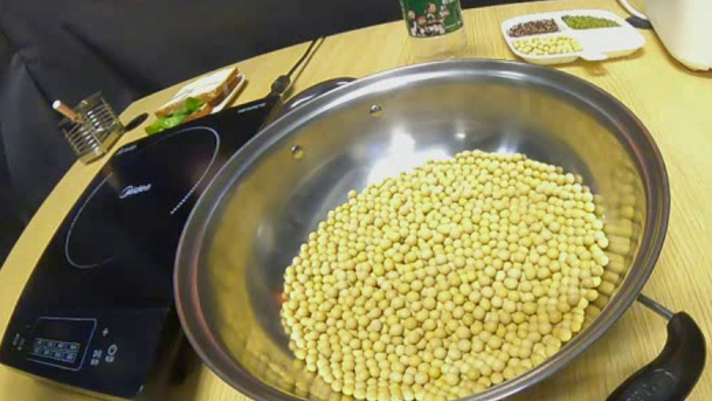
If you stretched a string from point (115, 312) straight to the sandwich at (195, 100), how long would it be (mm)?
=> About 369 mm
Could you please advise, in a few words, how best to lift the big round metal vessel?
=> Level, by its black handles
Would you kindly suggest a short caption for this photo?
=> Dried yellow beans in a steel pan
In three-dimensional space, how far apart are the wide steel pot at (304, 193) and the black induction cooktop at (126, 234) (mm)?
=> About 166 mm
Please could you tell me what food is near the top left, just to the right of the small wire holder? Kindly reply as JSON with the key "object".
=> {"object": "sandwich"}
